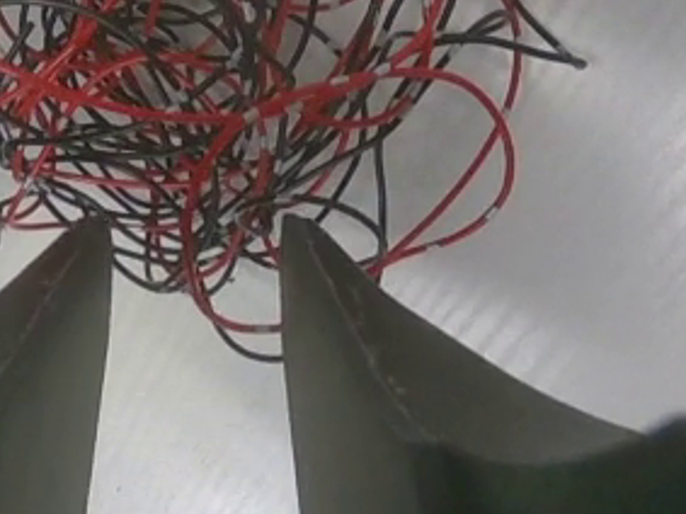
[request] Tell me the distance between the camera and the spot at (522, 214). (in cm)
[reply] about 20.5 cm
[request] what is distance of the spot at (296, 151) to the camera
(in cm)
[reply] about 19.9 cm
[request] Please compare the spot at (444, 231) and the spot at (345, 321) and say which is nearer to the camera.
[reply] the spot at (345, 321)
[request] Between the spot at (56, 263) and the spot at (616, 15), which is at greater depth?
[reply] the spot at (616, 15)
[request] Between the spot at (616, 15) and the spot at (345, 321), how far is it, in cm?
[reply] about 11.8 cm
[request] Tell me how far into the scene the spot at (575, 200) sits, measured from the camera. (in cm)
[reply] about 20.2 cm
